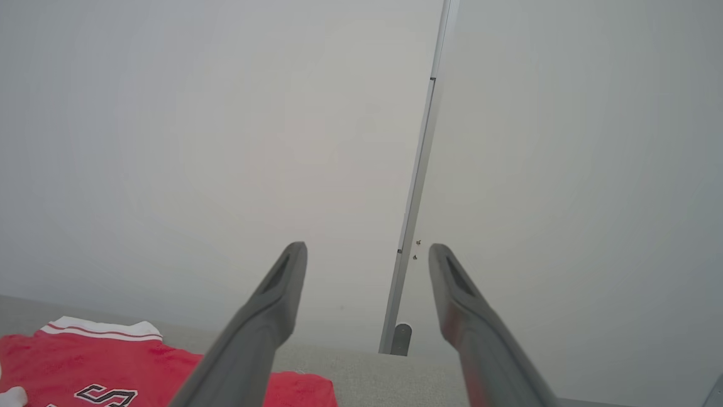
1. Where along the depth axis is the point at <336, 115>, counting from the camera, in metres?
0.572 metres
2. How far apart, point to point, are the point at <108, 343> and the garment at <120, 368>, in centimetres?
5.0 centimetres
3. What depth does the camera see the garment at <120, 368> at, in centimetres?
36.8 centimetres
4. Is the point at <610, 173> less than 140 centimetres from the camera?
yes
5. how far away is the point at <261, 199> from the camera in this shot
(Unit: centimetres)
62.8 centimetres
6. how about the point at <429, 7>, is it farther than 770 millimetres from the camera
no
